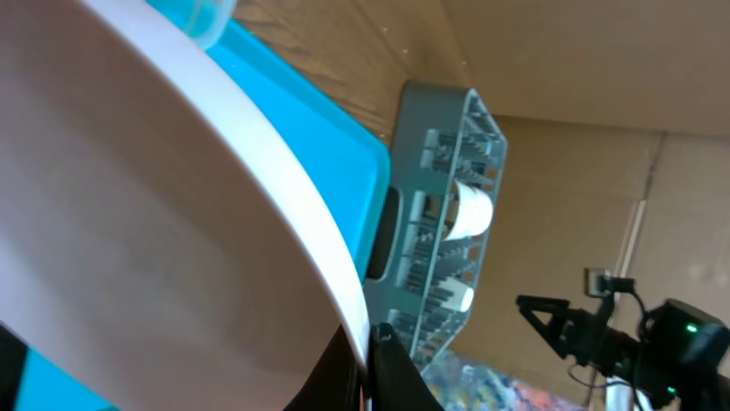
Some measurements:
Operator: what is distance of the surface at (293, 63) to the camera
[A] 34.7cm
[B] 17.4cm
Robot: [A]
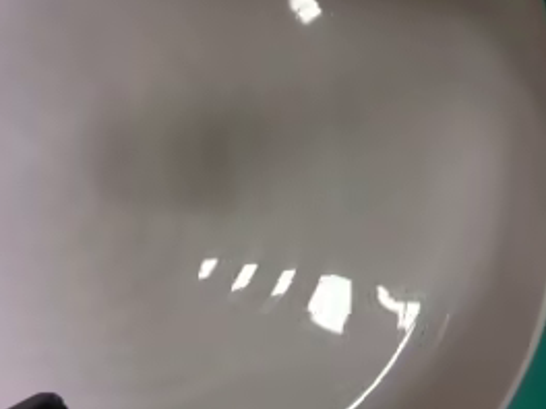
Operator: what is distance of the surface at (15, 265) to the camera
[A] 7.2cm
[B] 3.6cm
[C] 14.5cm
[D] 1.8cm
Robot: [C]
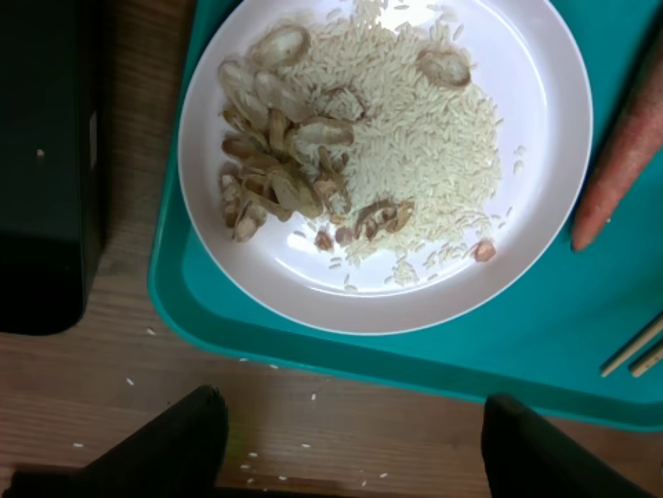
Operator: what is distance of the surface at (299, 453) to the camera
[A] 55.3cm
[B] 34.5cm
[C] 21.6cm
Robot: [B]
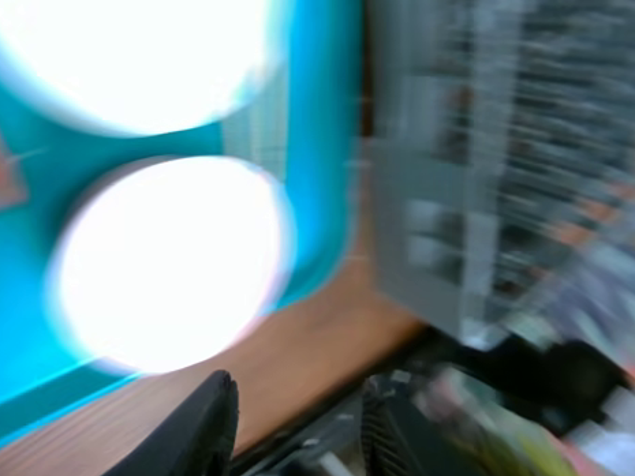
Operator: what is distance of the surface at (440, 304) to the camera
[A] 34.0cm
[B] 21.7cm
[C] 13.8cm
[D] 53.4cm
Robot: [A]
